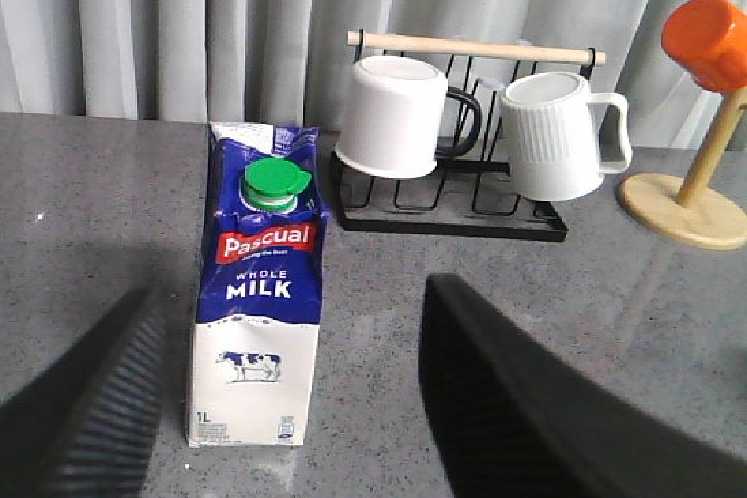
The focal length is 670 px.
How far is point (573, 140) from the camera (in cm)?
59.0
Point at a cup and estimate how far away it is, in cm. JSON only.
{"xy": [551, 138], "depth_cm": 59.1}
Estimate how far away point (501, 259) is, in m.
0.63
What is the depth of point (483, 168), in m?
0.76
